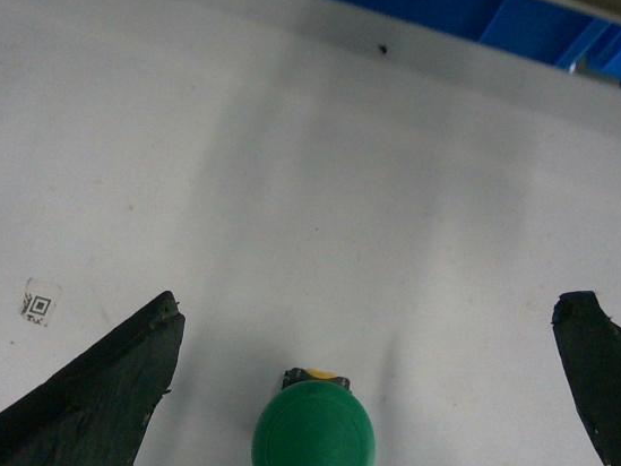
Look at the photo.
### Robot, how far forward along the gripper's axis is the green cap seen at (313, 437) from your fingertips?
About 0.8 cm.

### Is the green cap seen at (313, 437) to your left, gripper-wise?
Yes

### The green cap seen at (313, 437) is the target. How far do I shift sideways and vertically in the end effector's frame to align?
Left 1.3 cm and down 6.1 cm.

